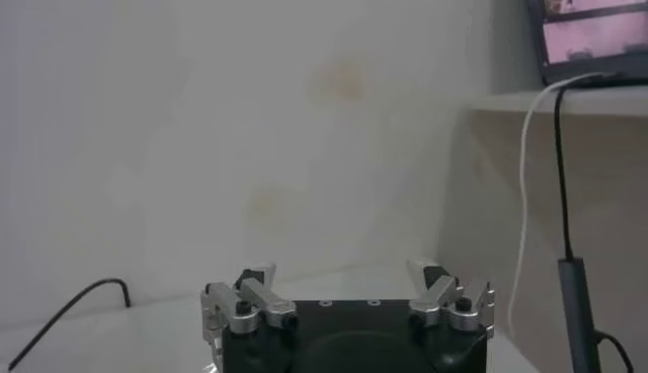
Tell me the distance between the camera and the surface at 141,304. Tell me briefly. Maybe 0.564 m.
Tell me the distance between the camera and the surface at 277,57. Tell me briefly. About 0.504 m.
What's the depth to the surface at 584,124? Tell me briefly. 0.564 m from the camera.
What's the depth to the surface at 376,156? Answer in a sentence. I'd estimate 0.556 m.
